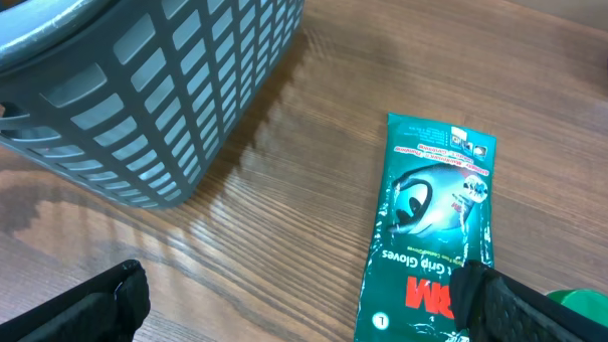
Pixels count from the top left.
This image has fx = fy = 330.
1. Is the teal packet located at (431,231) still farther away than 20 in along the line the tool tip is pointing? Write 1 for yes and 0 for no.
0
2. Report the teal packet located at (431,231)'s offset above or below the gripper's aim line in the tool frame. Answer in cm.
Down: 15.1 cm
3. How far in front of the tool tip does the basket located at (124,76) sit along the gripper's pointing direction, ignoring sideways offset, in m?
Roughly 0.096 m
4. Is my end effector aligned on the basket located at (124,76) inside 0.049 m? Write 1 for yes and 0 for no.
0
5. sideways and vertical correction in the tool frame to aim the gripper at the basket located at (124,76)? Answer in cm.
Left: 9.1 cm and up: 3.9 cm
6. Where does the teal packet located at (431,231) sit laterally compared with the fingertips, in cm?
Right: 13.8 cm
